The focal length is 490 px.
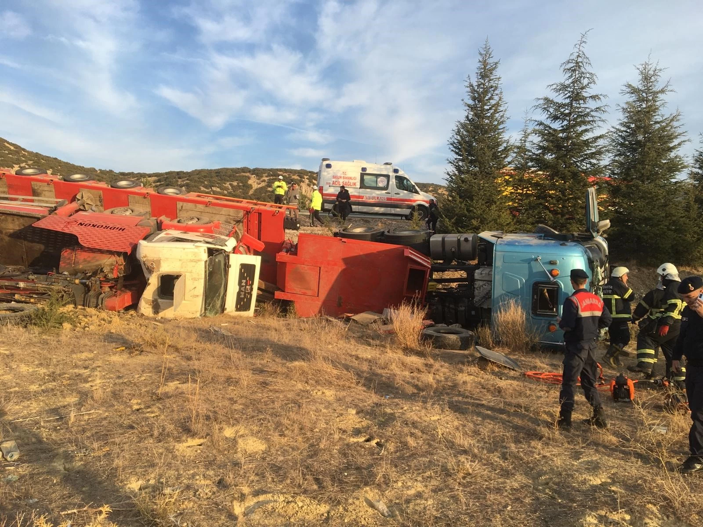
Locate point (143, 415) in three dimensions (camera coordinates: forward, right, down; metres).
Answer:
(4.28, -1.83, 1.34)

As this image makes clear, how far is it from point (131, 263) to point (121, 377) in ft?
12.1

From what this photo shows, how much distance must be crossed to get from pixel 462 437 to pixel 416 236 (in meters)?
7.07

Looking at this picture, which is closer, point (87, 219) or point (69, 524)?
point (69, 524)

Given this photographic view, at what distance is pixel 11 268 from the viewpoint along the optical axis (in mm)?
7926

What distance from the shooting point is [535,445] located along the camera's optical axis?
400 centimetres

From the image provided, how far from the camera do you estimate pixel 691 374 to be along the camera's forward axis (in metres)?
3.94

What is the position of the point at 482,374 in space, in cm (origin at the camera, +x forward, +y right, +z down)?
(616, 166, 141)

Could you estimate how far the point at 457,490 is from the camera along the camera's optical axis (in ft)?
10.7

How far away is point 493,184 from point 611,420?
1264cm

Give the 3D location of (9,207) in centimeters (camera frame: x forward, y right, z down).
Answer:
(877, -618, -101)

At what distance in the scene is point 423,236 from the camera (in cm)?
1094

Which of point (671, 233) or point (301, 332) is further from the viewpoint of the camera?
point (671, 233)

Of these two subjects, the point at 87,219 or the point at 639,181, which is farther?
the point at 639,181

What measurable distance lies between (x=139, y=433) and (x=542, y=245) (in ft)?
21.1

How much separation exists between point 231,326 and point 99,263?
7.88 ft

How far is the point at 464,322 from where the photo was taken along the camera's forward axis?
9.44 meters

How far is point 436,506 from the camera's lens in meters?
3.08

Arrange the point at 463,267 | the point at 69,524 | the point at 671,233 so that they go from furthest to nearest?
1. the point at 671,233
2. the point at 463,267
3. the point at 69,524

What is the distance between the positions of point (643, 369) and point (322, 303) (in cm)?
567

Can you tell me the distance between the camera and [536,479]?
3471mm

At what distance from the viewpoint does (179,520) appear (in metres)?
2.80

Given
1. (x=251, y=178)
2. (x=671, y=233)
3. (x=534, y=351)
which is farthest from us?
(x=251, y=178)
